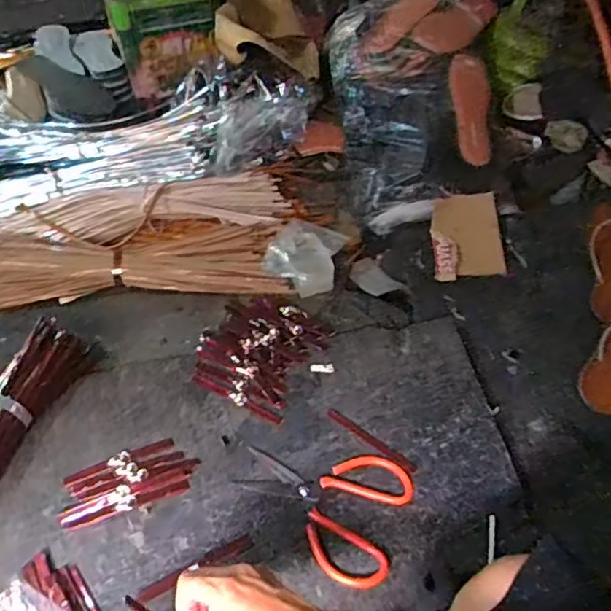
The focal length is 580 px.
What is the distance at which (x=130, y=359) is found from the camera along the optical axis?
0.843 meters

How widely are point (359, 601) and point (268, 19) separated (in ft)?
3.858

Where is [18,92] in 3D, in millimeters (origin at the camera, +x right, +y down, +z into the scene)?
(-648, -482, 1316)

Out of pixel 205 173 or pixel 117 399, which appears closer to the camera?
pixel 117 399

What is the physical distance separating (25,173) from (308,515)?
83.6cm

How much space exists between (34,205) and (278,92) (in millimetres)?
479

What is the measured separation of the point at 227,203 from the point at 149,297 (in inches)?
8.61

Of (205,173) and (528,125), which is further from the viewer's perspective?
(528,125)

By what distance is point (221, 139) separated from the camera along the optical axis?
109.2 cm

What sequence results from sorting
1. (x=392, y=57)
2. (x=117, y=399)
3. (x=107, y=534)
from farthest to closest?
(x=392, y=57)
(x=117, y=399)
(x=107, y=534)

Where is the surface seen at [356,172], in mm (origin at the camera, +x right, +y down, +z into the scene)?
(97, -251, 1100)

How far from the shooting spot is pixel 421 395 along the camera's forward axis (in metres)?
0.806

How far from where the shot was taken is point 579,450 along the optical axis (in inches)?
32.06

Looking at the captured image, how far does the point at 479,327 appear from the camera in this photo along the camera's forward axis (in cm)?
92.8

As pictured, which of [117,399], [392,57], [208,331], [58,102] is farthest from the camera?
[58,102]

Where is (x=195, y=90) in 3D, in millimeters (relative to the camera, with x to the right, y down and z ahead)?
(-221, -430, 1166)

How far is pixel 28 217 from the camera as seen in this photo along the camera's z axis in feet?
3.310

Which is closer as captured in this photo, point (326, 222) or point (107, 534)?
point (107, 534)

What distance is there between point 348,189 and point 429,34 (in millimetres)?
311

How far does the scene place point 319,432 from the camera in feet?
2.527

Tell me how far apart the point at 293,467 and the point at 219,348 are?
0.206 m

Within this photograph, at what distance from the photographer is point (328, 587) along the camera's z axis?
657mm

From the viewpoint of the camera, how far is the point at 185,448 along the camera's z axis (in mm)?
756
